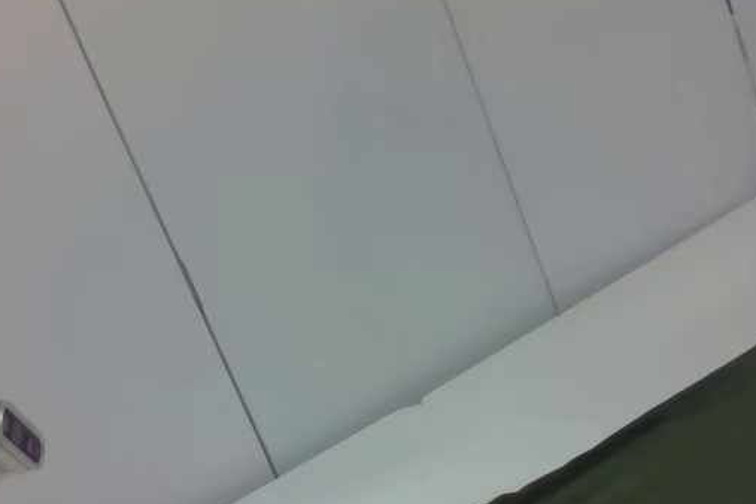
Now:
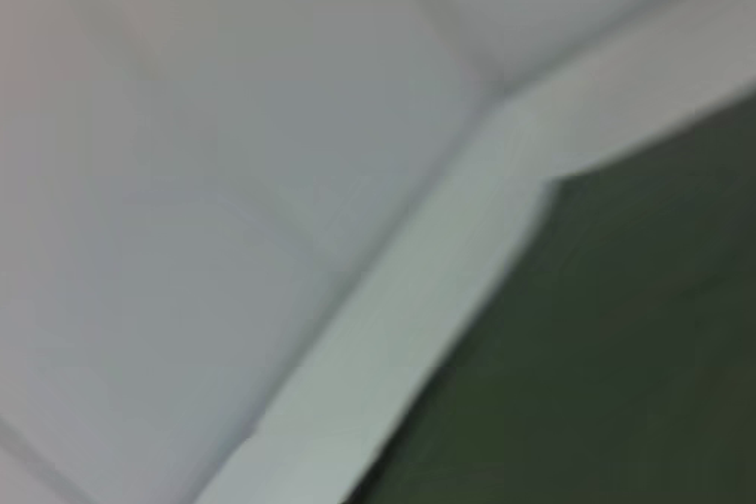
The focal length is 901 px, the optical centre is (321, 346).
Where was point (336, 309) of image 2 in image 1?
[539, 323]
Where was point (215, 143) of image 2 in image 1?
[495, 116]
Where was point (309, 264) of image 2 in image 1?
[533, 268]
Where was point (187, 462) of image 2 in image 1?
[342, 403]
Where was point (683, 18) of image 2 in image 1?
out of view
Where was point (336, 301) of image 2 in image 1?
[543, 316]
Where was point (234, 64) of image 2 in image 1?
[546, 48]
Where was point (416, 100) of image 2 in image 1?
[706, 154]
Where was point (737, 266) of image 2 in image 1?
out of view
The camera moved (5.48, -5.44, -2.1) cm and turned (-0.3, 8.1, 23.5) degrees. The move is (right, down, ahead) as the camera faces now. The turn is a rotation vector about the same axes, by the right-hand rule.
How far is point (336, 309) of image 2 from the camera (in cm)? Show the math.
Match in image 1: (539, 323)
Lens distortion: small
Without the rotation = (539, 323) rotated by (0.3, -8.1, -23.5) degrees = (384, 261)
Parallax in x = 384 - 336 = 48 px
Pixels from centre = 384 - 321 = 63 px
Depth = (focal length * move right - pixels from centre * move ahead) / parallax = (901 * 5.48 - 63 * (-2.1)) / 48 = (4937.48 - (-132.3)) / 48 = 5069.78 / 48 = 105.6 cm
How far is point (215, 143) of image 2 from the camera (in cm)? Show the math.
Match in image 1: (495, 116)
Lens distortion: small
Without the rotation = (495, 116) rotated by (0.3, -8.1, -23.5) degrees = (264, 89)
Parallax in y = 89 - 143 = -54 px
Pixels from centre = 89 - 346 = -257 px
Depth = (focal length * move down - pixels from centre * move ahead) / parallax = (901 * (-5.44) - (-257) * (-2.1)) / (-54) = (-4901.44 - 539.7) / (-54) = -5441.14 / (-54) = 100.8 cm
